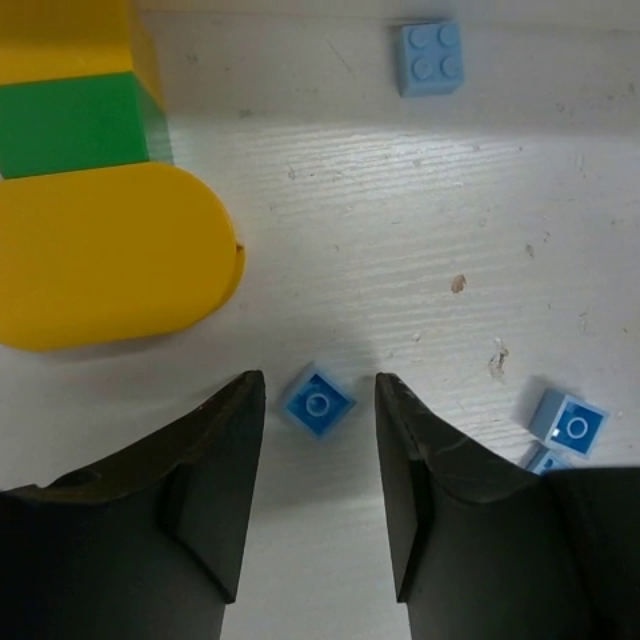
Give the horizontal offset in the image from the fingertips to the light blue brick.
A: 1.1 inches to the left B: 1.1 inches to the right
B
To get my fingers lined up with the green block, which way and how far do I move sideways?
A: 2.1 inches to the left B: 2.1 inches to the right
A
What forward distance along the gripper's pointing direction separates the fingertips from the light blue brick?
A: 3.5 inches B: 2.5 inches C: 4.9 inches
B
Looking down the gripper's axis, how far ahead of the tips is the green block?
0.9 inches
